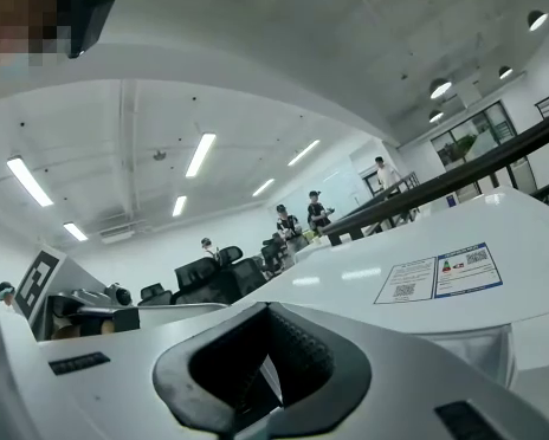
From the viewpoint of this photo, point (298, 81) is 1409mm away.
From point (298, 81) to point (238, 65) it is 666mm.
The distance from the camera to point (354, 357) comes out to 54mm.
In the comparison between point (285, 85) and point (238, 65), the closer to the camera is point (238, 65).
A string stretched from point (285, 85) to point (244, 63) would measure 465mm.
